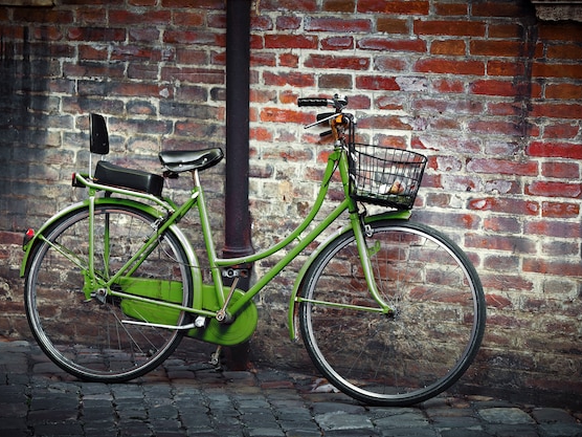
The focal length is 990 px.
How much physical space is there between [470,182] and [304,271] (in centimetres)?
97

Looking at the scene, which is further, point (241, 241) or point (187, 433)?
point (241, 241)

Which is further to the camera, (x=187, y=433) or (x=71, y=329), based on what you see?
(x=71, y=329)

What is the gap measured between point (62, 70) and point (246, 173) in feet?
3.99

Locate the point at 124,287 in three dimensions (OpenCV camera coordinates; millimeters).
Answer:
(-854, 353, 5082)

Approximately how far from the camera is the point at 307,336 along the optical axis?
4.89 m

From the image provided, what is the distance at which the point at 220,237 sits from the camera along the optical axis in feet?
17.8

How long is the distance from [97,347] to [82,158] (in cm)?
107

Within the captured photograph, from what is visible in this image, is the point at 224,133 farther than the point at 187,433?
Yes

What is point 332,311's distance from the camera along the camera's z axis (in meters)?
5.32

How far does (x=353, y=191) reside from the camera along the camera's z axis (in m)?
4.68

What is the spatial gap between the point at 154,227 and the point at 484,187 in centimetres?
167

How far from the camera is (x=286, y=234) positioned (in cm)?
533

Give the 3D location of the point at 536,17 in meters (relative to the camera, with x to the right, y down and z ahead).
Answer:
(1.18, -0.97, 4.80)

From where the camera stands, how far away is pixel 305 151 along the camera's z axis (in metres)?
5.24

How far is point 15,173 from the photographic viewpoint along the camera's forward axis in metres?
5.69

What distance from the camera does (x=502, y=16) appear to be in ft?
16.0

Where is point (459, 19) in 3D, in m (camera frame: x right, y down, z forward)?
(0.83, -0.98, 4.93)

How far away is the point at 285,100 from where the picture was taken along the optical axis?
17.2ft

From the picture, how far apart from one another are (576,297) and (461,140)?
0.96 m

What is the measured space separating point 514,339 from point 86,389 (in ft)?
7.12
